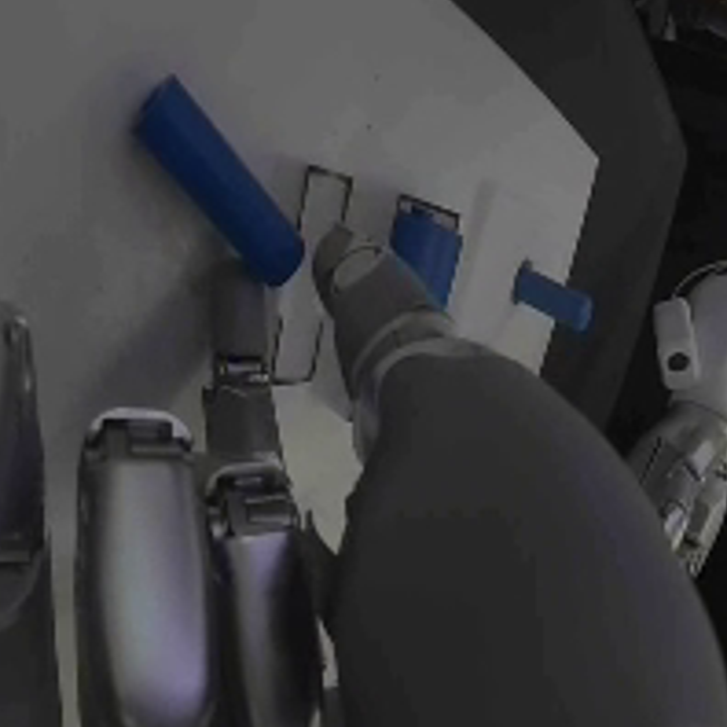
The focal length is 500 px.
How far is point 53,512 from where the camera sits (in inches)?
4.57

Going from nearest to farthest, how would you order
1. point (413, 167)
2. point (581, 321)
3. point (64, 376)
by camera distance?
point (64, 376) < point (413, 167) < point (581, 321)

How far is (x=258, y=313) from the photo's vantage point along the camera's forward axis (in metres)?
0.135

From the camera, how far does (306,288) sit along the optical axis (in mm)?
154

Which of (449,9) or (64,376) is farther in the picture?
(449,9)

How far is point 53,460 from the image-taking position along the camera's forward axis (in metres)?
0.113

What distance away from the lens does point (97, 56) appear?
9.6cm

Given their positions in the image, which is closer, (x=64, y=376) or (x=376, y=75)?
(x=64, y=376)

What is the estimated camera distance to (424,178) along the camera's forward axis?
192 millimetres

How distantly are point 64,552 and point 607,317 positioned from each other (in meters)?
0.469

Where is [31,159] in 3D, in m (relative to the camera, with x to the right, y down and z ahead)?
(-0.073, -0.038, 0.091)

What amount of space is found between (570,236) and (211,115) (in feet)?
0.886

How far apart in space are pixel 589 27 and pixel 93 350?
0.310m

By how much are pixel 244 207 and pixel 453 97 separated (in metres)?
0.113

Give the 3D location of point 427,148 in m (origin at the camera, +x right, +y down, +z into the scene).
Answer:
(0.026, -0.068, 0.189)

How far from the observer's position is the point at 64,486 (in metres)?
0.117

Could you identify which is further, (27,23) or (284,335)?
(284,335)

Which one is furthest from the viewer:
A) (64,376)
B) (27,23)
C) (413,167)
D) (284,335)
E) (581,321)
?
(581,321)

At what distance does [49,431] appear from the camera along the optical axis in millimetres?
111

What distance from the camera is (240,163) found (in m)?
0.118

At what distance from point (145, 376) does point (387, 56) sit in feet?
0.383

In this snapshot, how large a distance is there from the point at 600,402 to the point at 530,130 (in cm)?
36.3

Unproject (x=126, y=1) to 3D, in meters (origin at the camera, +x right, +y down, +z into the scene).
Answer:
(-0.054, -0.069, 0.096)
